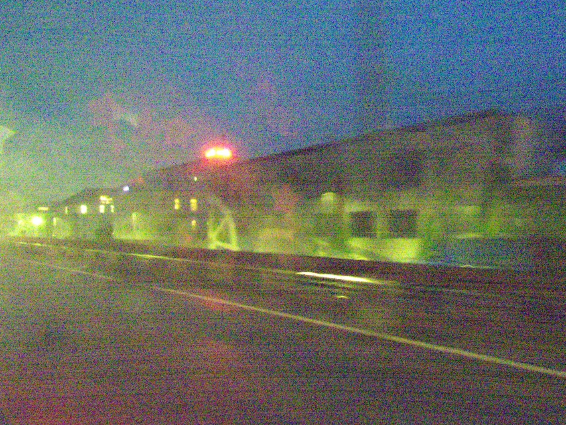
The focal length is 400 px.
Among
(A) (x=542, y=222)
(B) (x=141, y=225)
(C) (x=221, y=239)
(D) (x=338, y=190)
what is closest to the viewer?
(A) (x=542, y=222)

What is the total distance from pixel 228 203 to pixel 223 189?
7.73 ft

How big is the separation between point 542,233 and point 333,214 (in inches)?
778

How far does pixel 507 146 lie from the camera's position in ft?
96.1

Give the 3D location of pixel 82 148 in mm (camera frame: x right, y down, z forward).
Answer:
(-1743, -544, 3607)

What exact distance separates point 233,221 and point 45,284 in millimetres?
46626

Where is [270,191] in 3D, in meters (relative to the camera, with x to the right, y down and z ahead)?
(-1.57, -2.49, 50.38)

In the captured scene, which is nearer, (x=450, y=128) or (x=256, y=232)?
(x=450, y=128)

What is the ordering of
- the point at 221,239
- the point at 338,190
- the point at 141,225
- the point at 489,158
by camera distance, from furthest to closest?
1. the point at 141,225
2. the point at 221,239
3. the point at 338,190
4. the point at 489,158

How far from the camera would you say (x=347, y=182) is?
40.8 m

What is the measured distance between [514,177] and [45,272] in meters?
29.7

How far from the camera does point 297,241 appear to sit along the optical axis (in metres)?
46.7

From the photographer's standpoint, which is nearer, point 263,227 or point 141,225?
point 263,227

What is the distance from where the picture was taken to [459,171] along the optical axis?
105 ft

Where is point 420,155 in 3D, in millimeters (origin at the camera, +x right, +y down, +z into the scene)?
(12187, -4912, 34822)

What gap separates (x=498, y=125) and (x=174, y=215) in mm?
53960

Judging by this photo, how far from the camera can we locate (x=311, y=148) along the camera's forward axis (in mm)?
45558

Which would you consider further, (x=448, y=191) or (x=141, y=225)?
(x=141, y=225)

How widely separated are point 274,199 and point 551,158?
29567 mm

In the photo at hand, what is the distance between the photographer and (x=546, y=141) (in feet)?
112

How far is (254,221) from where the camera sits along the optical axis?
174ft

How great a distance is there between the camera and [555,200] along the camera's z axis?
26950 millimetres

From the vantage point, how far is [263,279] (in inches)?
926
